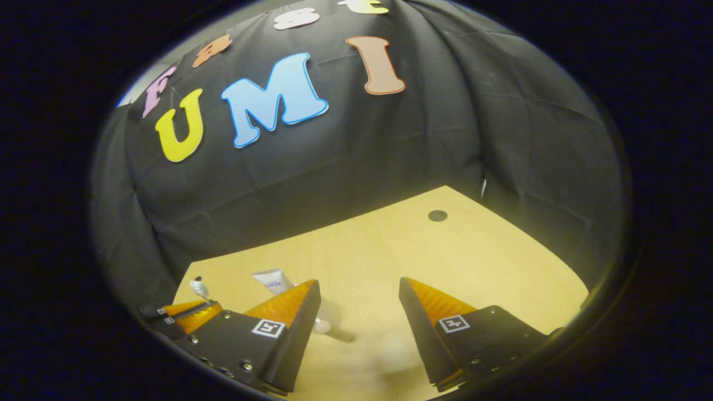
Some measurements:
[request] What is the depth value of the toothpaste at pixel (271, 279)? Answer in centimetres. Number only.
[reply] 19.5
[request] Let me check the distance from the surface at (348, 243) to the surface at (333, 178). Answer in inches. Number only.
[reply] 10.0
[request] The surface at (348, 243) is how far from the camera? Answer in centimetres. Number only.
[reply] 47.9
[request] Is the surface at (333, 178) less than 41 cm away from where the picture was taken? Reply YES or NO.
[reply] NO
